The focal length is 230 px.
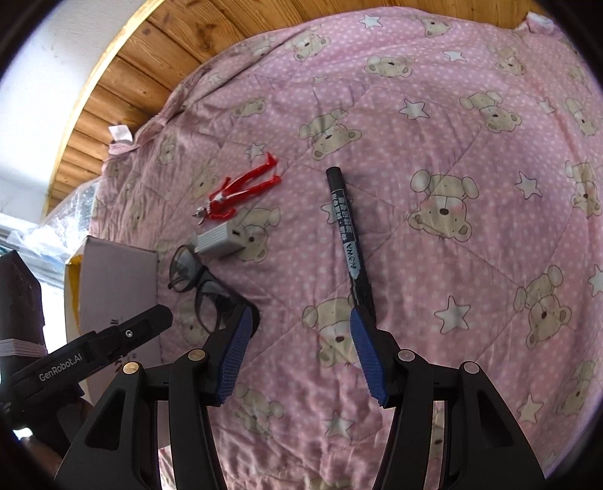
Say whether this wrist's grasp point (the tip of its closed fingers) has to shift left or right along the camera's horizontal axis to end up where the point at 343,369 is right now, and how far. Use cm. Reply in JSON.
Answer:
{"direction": "right", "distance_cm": 3.4}

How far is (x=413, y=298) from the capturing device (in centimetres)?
15.2

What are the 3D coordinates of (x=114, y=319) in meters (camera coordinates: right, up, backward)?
(-0.233, -0.089, -0.215)

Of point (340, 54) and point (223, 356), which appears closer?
point (223, 356)

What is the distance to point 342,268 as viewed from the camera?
182 millimetres

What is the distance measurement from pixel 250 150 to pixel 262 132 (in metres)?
0.03

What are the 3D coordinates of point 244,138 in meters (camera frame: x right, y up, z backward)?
(-0.068, 0.140, -0.263)

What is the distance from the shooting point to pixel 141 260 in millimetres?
276

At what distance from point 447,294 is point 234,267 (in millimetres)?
195

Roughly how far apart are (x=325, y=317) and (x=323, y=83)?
0.25 metres

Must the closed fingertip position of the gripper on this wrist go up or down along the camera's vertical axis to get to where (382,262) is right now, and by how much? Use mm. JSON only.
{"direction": "up", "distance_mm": 27}

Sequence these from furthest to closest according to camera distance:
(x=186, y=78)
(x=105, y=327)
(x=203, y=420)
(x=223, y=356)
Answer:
(x=186, y=78)
(x=105, y=327)
(x=223, y=356)
(x=203, y=420)

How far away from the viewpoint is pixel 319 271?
18.9 cm

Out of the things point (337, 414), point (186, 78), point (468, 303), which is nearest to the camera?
point (468, 303)

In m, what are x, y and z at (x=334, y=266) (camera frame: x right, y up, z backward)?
(0.029, -0.013, -0.185)

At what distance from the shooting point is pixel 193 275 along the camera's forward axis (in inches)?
8.93

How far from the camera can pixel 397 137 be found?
17.9 cm

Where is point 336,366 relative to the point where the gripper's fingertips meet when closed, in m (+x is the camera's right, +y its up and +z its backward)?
(0.029, -0.056, -0.037)

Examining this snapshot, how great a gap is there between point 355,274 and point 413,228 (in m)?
0.06

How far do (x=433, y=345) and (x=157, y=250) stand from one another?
36.4 cm

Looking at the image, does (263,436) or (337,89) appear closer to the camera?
(263,436)

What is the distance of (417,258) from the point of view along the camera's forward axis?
156 millimetres

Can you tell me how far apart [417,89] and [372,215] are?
0.496 feet

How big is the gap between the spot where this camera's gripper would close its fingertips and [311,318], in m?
0.06

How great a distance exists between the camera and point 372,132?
19.0 cm

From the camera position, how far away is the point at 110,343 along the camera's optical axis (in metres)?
0.10

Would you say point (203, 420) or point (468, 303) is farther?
point (468, 303)
